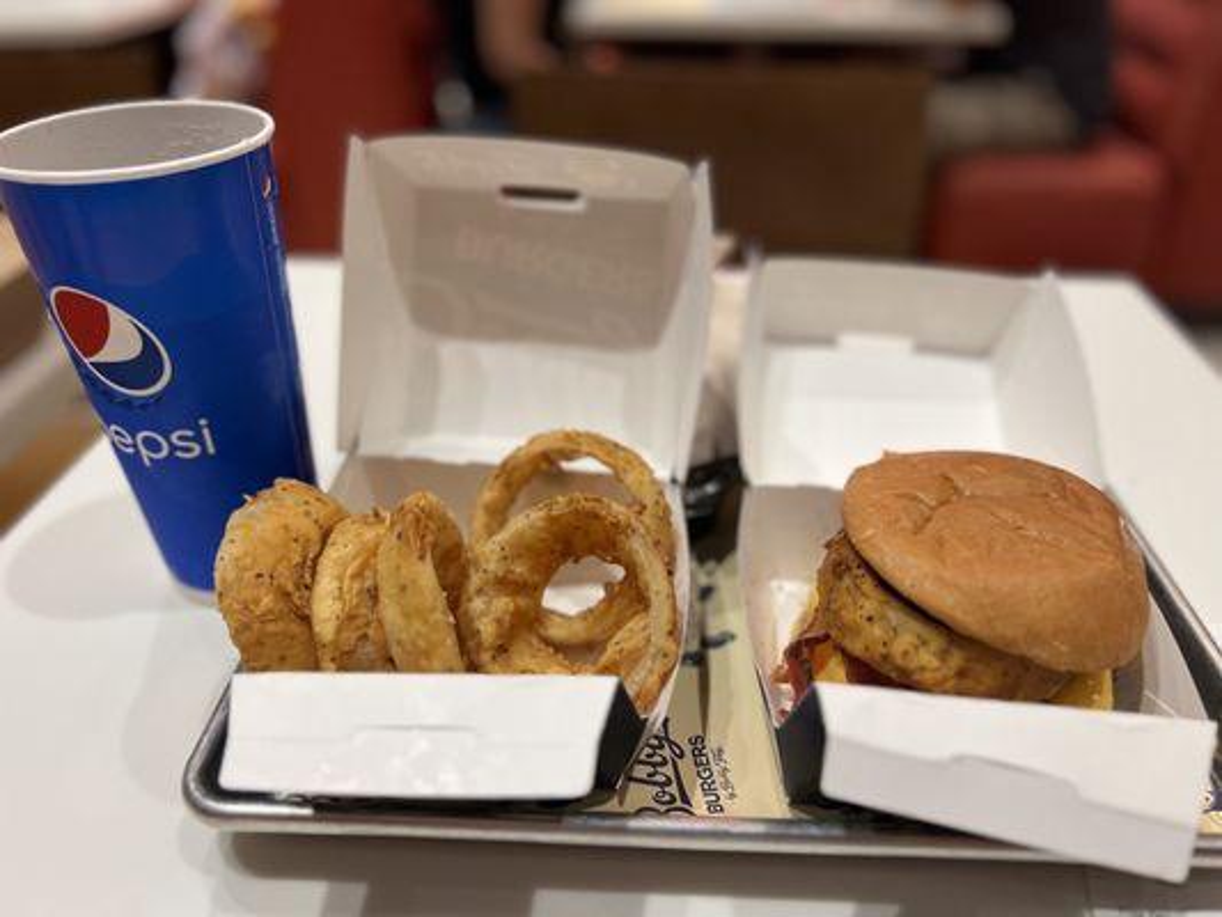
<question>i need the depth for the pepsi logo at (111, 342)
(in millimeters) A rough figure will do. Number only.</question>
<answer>484</answer>
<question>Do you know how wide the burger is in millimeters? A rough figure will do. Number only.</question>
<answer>103</answer>
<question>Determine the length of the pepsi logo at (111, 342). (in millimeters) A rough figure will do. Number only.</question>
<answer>47</answer>
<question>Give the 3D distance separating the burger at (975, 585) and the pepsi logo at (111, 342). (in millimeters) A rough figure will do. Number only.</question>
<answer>284</answer>
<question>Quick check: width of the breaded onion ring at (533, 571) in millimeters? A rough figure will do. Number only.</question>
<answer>68</answer>
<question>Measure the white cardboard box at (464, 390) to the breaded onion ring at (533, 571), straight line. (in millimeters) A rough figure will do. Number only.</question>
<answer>150</answer>
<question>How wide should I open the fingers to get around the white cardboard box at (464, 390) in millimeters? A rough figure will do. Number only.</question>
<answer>139</answer>
